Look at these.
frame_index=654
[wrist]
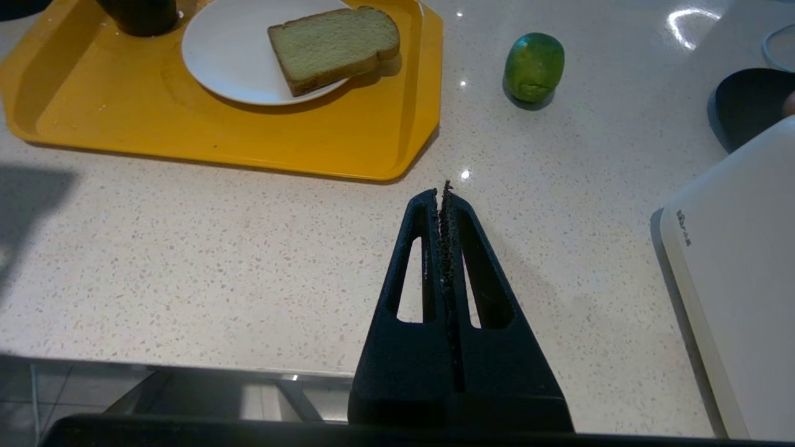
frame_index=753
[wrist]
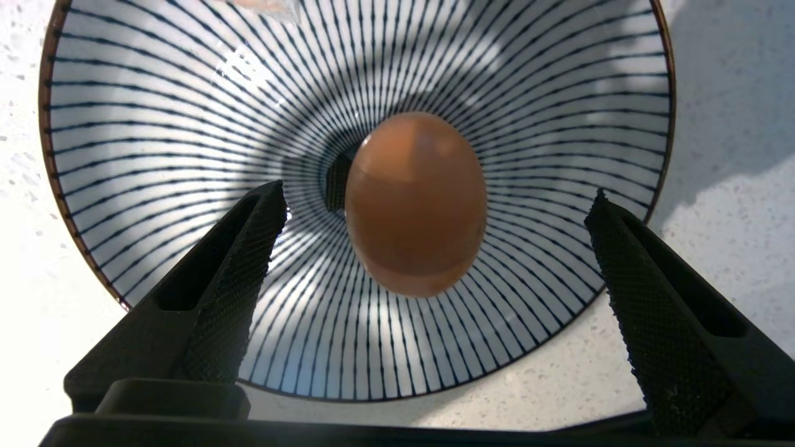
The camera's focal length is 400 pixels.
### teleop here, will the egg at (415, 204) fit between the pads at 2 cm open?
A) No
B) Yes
A) No

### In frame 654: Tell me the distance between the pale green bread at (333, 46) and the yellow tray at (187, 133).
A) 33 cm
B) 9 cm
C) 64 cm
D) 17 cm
D) 17 cm

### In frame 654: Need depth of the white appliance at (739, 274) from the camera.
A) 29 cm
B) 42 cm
A) 29 cm

